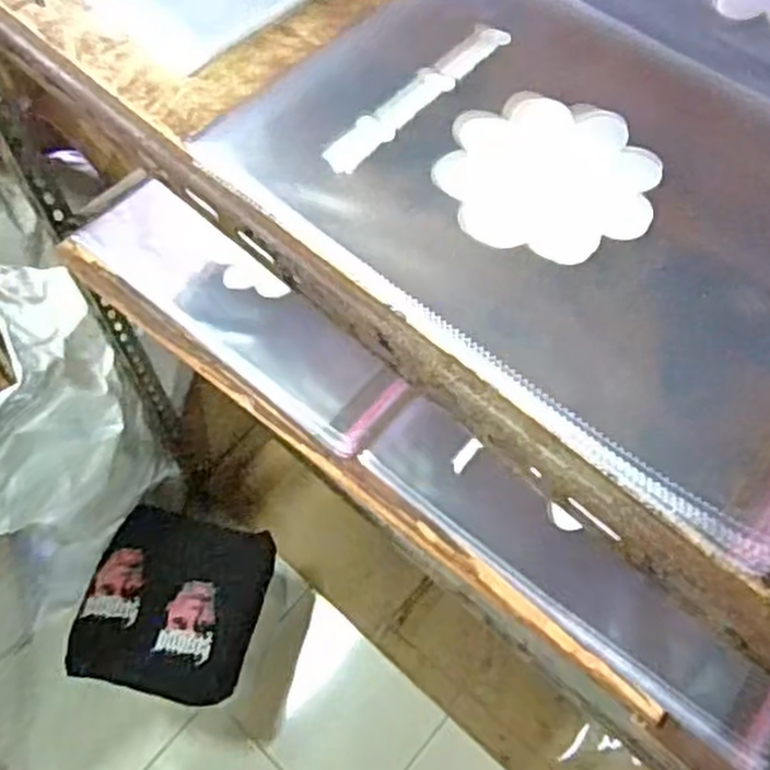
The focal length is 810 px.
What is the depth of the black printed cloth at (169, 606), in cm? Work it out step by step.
Opposite edges: (194, 517), (148, 694)
Real size ≈ 26.0 cm
Size in pixels = sqrt((194 - 148)^2 + (694 - 517)^2) = 183 px
Depth = focal length * real size / size in pixels = 810 * 26.0 / 183 = 115.1 cm
